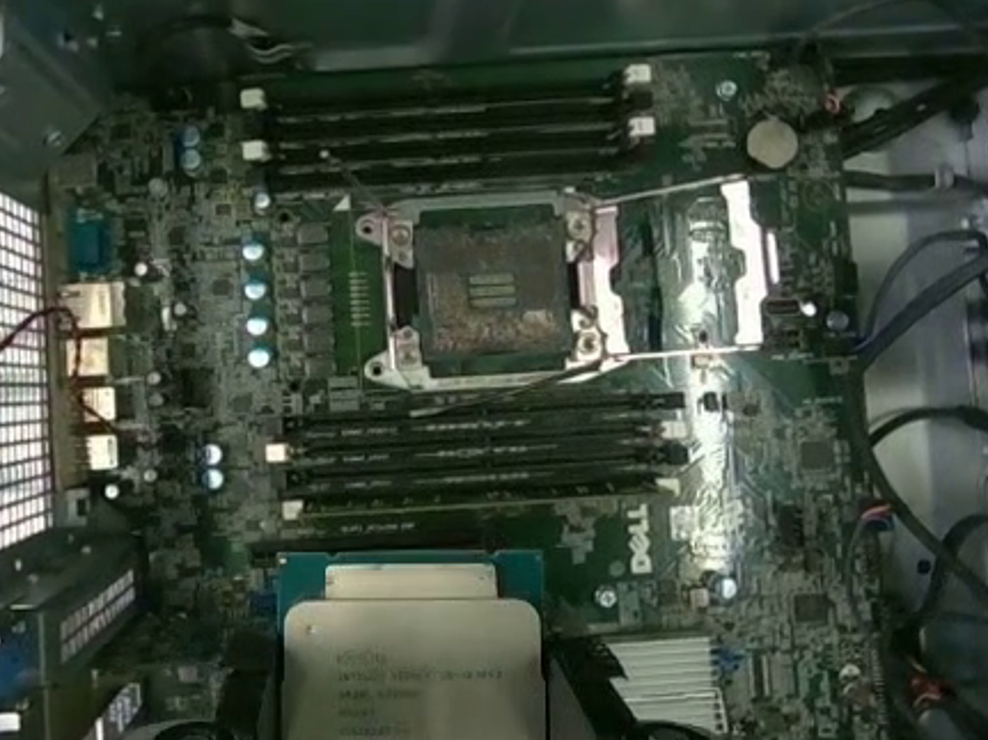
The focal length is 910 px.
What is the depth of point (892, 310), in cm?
37.0
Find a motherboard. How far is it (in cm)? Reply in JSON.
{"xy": [491, 308], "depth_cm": 35.6}
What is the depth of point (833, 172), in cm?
36.1
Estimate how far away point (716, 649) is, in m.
0.347
